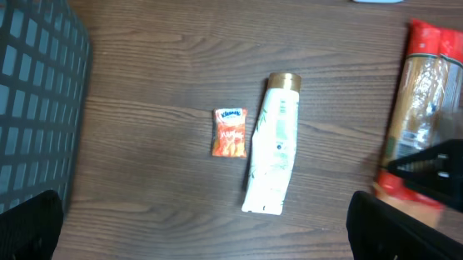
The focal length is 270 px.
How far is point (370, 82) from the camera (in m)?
0.437
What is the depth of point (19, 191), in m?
0.286
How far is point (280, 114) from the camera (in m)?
0.399
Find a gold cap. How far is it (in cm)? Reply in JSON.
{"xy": [281, 80], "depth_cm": 41.0}
